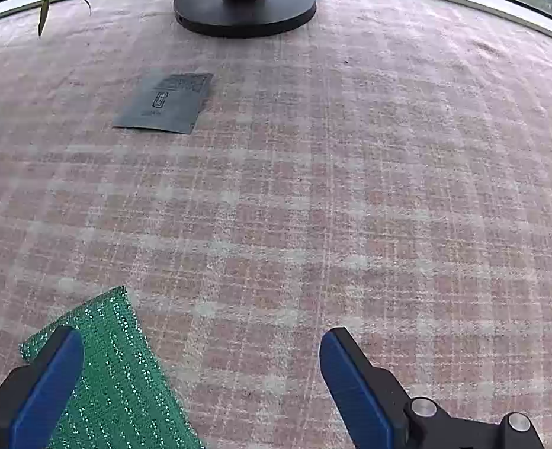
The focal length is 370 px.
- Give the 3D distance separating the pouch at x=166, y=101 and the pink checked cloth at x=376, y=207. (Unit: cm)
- Best guess: 19.3 centimeters.
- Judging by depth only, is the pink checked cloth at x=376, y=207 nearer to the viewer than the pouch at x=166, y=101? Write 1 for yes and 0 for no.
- 1
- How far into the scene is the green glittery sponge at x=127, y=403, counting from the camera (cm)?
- Close to 15.9 centimeters.
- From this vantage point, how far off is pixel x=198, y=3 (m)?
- Roughly 0.366 meters.
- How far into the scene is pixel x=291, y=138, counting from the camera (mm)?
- Depth: 274 millimeters.
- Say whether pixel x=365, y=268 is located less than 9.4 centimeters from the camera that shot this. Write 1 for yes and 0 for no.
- 0
